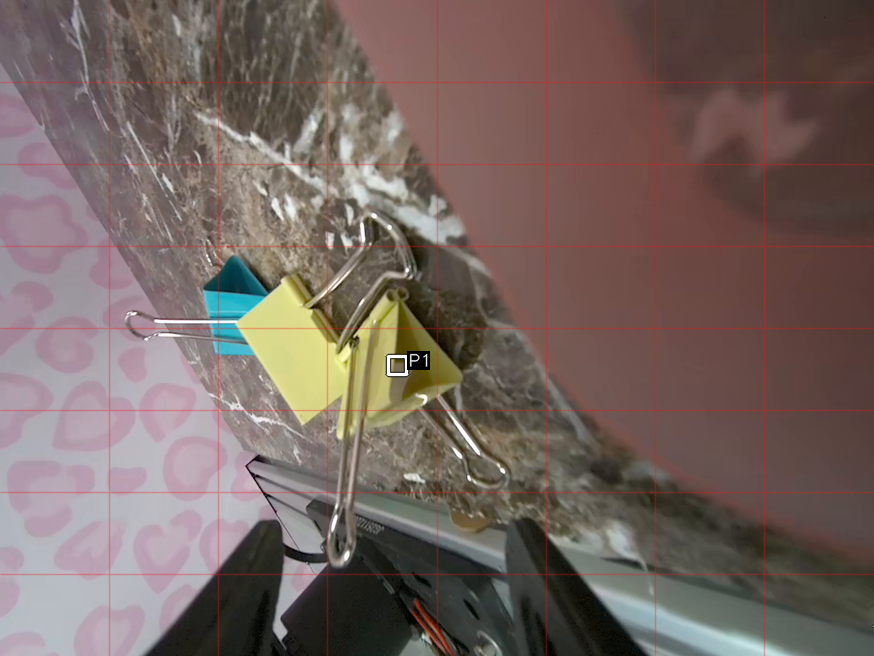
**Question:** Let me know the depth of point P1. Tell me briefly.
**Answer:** Roughly 4.2 inches from the viewpoint.

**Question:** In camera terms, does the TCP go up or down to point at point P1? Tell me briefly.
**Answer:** It has to go up to point at point P1.

